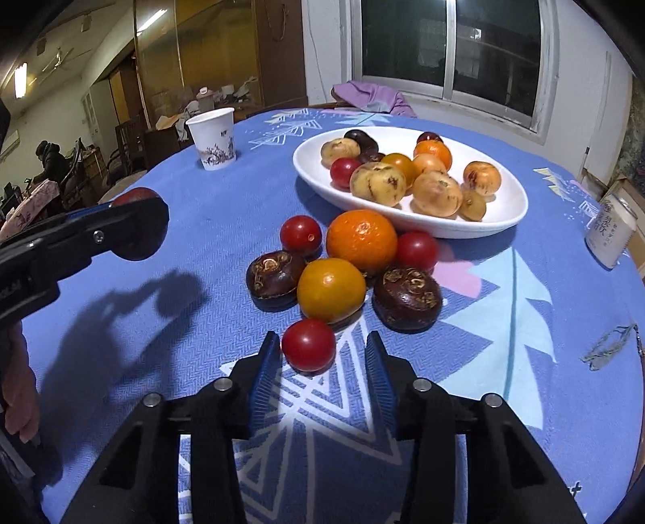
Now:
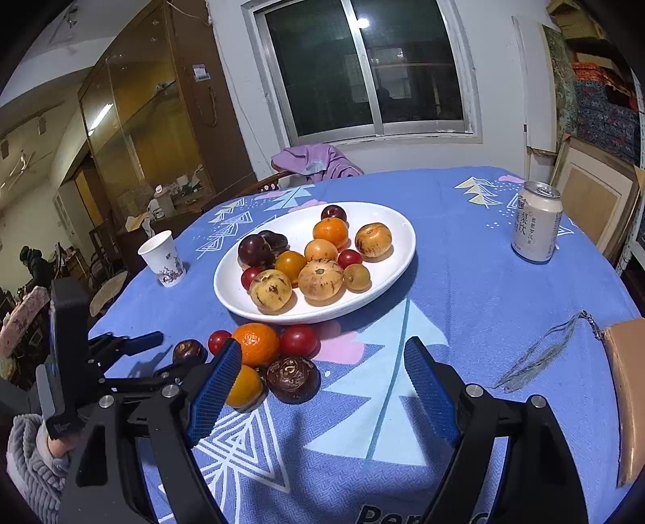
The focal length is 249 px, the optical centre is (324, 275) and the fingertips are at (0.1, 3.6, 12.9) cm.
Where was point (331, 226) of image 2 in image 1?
[439, 149]
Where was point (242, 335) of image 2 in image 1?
[351, 223]
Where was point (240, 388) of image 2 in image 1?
[339, 293]
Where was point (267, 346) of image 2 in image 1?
[385, 245]
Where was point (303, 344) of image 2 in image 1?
[424, 257]
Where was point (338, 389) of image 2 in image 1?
[458, 323]
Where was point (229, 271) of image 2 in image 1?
[308, 160]
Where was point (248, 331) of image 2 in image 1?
[361, 219]
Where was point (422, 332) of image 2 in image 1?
[530, 285]
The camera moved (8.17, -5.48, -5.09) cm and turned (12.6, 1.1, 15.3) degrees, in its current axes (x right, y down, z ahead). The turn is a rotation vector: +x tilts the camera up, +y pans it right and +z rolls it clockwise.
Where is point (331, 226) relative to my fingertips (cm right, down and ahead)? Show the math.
Same point in image 1: (439, 149)
Lens distortion: too large to triangulate
Estimated depth ≈ 31.5 cm
Right of the camera = (x - centre x) · depth / focal length = (331 - 324) · 31.5 / 249 = 0.9 cm
Down from the camera = (y - centre y) · depth / focal length = (226 - 275) · 31.5 / 249 = -6.2 cm
Offset = (right, down, depth) - fingertips = (0.9, -6.2, 31.5) - (0.1, 3.6, 12.9) = (0.8, -9.8, 18.6) cm
If I closed now, would that point be between the fingertips? no
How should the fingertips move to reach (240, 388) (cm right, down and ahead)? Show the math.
Same point in image 1: (339, 293)
Lens distortion: too large to triangulate
Estimated depth ≈ 17.3 cm
Right of the camera ≈ -6.5 cm
Down from the camera ≈ 8.9 cm
Offset = (right, down, depth) - fingertips = (-6.5, 8.9, 17.3) - (0.1, 3.6, 12.9) = (-6.6, 5.3, 4.4) cm
If I closed now, would that point be between the fingertips? no
